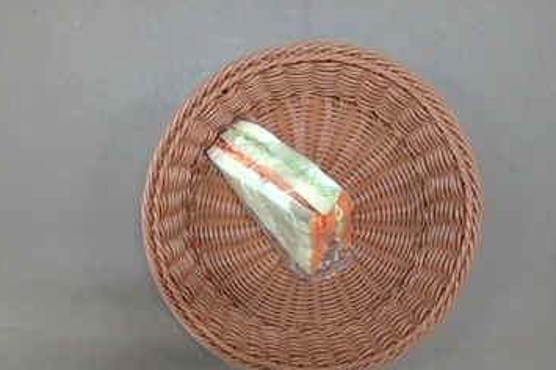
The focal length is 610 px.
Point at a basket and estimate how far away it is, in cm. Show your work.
Pixel: (339, 102)
Endpoints: (154, 159), (469, 264)
Apparent size = √((469 - 154)² + (264 - 159)²) = 332 px
Actual size ≈ 29.0 cm
Depth = focal length × actual size / apparent size = 610 × 29.0 / 332 = 53.3 cm
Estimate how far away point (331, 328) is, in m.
0.579
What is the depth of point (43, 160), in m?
0.577
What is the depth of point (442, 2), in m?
0.548
